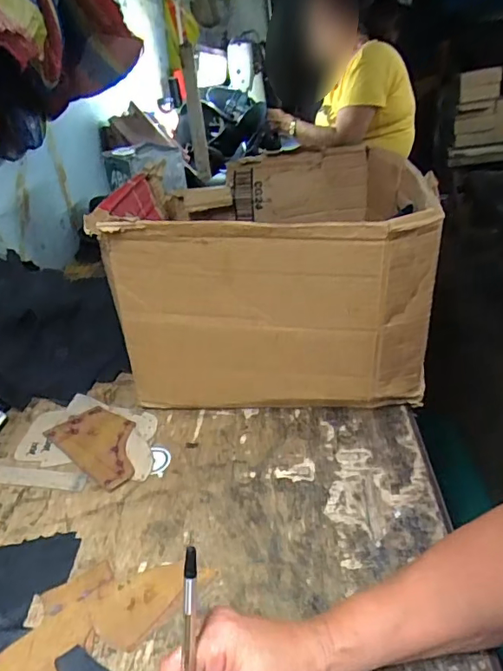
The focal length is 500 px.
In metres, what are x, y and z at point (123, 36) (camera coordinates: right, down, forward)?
(-0.190, -0.443, 0.735)

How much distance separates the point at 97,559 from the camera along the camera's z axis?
17.34 inches

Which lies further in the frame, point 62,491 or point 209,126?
point 209,126

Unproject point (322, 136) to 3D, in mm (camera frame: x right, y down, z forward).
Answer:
(219, -618, 1539)

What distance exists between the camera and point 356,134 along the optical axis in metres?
1.570

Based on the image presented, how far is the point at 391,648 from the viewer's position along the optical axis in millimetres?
314

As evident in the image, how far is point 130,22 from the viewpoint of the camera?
1.898 m

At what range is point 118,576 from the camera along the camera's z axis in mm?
422

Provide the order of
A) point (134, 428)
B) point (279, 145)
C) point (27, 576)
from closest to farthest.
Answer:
point (27, 576)
point (134, 428)
point (279, 145)

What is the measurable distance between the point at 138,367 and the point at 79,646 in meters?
0.287

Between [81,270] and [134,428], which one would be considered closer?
[134,428]

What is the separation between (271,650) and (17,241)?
845mm

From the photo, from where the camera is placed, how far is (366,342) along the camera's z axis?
51.2cm

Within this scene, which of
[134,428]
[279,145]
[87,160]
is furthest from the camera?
[279,145]

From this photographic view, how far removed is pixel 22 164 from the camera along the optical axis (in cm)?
92.4

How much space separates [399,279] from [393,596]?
274mm

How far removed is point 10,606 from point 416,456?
391 millimetres

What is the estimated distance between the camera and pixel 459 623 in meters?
0.318

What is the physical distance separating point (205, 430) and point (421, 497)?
24.3 centimetres

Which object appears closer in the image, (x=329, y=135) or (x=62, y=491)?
(x=62, y=491)

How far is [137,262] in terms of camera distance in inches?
20.06

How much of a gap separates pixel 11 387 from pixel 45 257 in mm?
426

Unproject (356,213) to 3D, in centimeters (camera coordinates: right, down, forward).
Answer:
(16.7, -19.4, 79.1)
